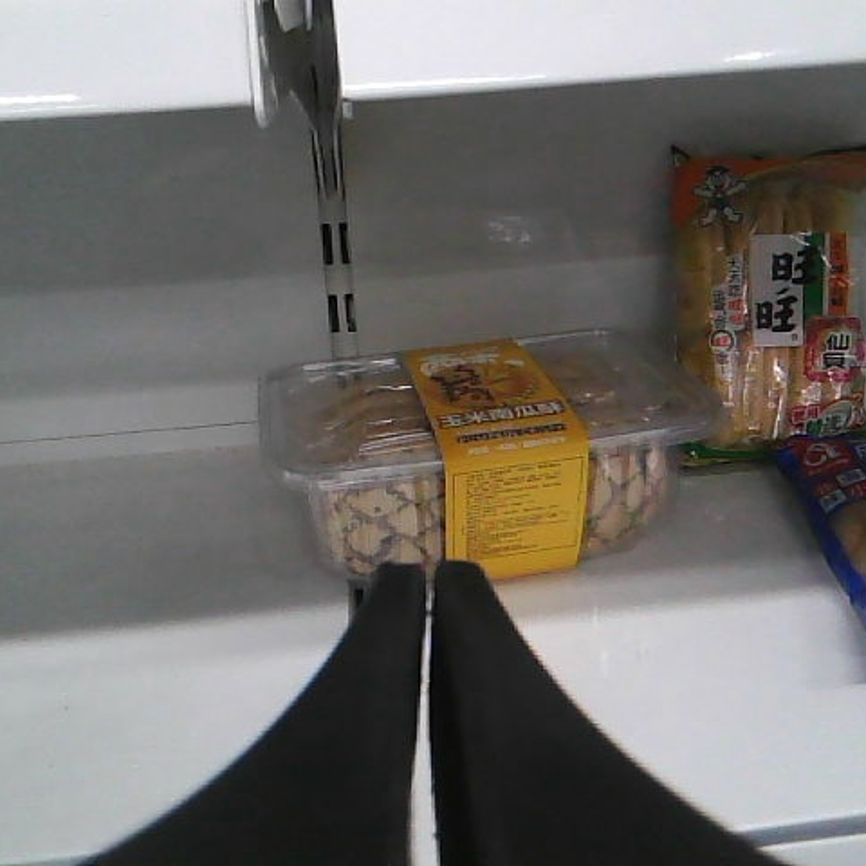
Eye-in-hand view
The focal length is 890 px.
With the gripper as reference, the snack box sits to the right.
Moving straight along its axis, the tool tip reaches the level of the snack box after 29.4 cm.
